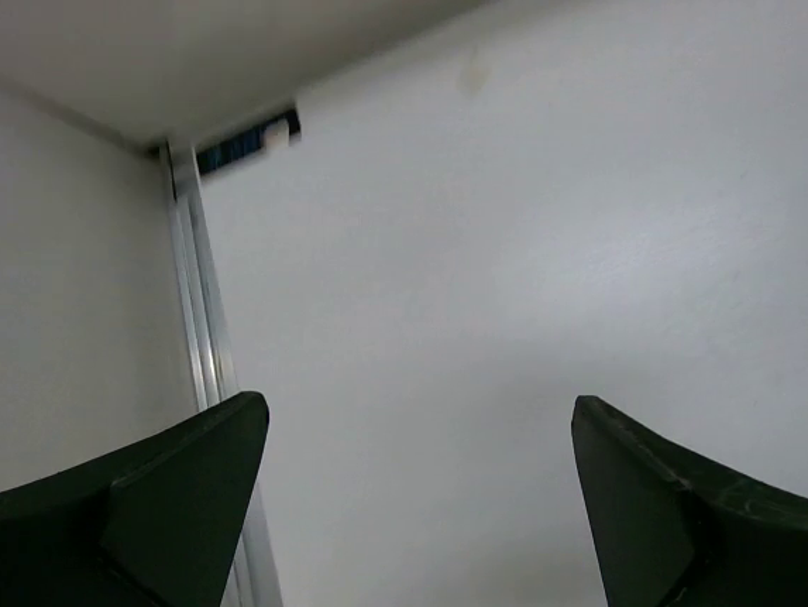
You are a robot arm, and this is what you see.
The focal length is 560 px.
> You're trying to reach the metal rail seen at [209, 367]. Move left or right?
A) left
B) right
A
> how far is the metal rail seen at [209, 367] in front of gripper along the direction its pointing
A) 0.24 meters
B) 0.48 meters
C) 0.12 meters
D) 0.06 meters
A
